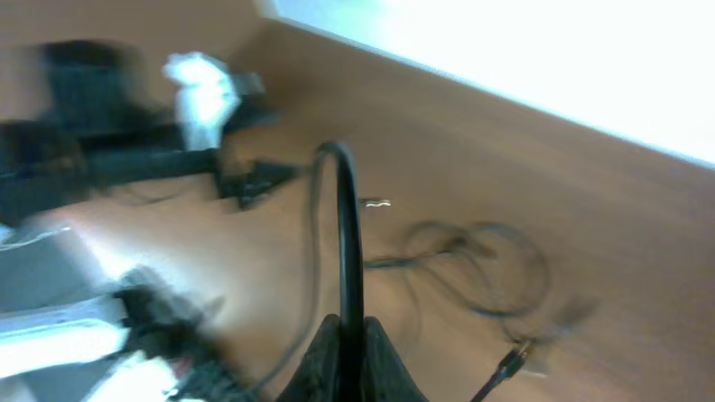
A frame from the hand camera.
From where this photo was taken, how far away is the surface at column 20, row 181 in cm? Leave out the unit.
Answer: 28.0
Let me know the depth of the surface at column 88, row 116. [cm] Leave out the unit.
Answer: 29.6
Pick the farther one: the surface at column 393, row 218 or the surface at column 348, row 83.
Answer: surface at column 348, row 83
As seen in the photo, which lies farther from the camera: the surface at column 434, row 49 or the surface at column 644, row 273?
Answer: surface at column 434, row 49
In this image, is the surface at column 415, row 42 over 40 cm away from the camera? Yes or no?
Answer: yes
